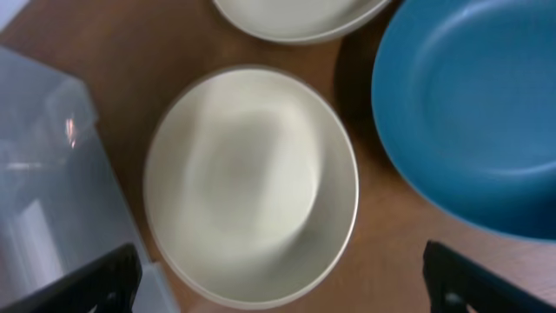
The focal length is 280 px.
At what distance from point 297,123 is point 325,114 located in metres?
0.048

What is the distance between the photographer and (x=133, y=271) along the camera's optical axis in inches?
3.57

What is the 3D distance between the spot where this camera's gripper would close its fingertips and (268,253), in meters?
0.192

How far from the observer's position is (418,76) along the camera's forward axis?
9.29 inches

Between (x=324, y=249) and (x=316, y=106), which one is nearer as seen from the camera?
(x=316, y=106)

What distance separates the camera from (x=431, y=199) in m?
0.198

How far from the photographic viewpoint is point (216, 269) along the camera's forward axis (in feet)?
0.957

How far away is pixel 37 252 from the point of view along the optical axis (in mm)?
397

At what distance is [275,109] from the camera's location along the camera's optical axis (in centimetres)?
27.4

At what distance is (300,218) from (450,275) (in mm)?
191

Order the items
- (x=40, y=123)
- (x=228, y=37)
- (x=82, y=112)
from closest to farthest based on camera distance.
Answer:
(x=228, y=37) → (x=82, y=112) → (x=40, y=123)

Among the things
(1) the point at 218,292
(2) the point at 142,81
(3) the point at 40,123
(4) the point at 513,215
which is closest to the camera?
(4) the point at 513,215

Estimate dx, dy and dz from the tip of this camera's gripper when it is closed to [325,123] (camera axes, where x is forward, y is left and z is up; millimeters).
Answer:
(142, -42, 61)

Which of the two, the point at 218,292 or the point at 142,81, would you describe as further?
the point at 142,81

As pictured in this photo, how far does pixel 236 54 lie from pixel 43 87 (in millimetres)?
257

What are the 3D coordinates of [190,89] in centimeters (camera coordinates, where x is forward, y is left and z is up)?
(25.8, 7.8, 6.0)

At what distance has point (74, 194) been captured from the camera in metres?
0.373

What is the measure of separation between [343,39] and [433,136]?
11.9 cm

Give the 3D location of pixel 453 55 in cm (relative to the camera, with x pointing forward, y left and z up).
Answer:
(22.9, -14.6, 8.2)

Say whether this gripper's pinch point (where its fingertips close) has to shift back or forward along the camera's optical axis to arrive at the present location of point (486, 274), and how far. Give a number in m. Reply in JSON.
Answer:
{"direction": "back", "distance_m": 0.025}

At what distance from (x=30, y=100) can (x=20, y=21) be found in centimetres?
17.4

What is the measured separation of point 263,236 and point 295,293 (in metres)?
0.060

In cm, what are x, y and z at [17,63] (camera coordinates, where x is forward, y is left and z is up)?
(30.1, 27.7, 9.9)

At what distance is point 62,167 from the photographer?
0.382 meters

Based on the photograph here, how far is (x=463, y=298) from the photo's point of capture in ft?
0.248

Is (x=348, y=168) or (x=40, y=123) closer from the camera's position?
(x=348, y=168)

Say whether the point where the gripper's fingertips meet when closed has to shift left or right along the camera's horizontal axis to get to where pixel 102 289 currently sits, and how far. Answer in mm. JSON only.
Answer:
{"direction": "left", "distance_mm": 47}
